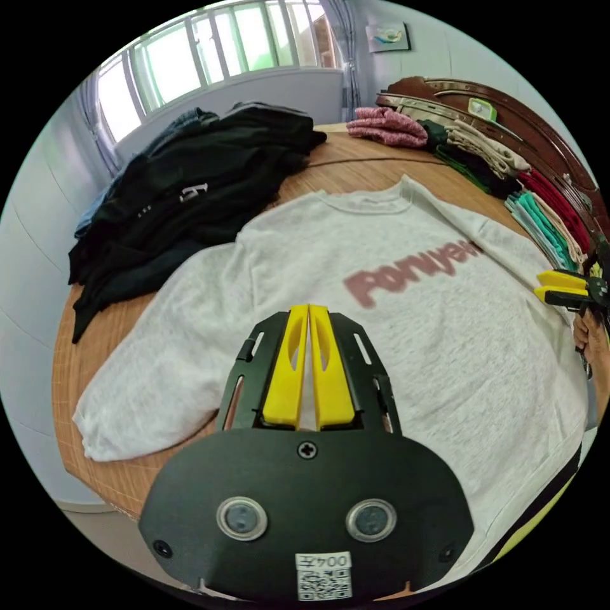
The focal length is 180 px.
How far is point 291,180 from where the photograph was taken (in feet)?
1.689

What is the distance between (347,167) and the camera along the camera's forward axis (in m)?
0.539

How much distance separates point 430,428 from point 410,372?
0.276 ft

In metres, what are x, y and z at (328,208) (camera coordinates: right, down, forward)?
(0.049, -0.248, 0.389)

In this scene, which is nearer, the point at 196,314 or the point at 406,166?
the point at 196,314

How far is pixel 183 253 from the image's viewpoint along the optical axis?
13.05 inches

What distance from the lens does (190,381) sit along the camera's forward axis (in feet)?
0.715

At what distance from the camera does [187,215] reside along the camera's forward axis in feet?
1.119

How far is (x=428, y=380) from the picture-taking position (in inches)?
7.97

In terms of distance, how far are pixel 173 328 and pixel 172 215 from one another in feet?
1.001

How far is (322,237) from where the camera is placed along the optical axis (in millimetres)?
351

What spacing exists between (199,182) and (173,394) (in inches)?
19.76

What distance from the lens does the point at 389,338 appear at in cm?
24.2

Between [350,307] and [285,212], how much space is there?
10.68 inches

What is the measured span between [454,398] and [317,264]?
1.016 ft

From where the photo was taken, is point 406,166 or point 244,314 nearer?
point 244,314

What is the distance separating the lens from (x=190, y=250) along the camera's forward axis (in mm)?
335

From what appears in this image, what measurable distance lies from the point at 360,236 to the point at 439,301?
20.0 centimetres

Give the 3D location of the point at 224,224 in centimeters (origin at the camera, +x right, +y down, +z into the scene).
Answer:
(-19.6, -20.5, 36.5)

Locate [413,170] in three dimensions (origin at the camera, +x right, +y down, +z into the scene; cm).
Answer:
(43.7, -58.6, 52.6)

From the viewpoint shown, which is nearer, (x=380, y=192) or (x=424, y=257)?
(x=424, y=257)

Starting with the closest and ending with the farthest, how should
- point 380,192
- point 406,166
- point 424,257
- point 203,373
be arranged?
point 203,373, point 424,257, point 380,192, point 406,166

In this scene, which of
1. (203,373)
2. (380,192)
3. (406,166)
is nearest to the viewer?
(203,373)
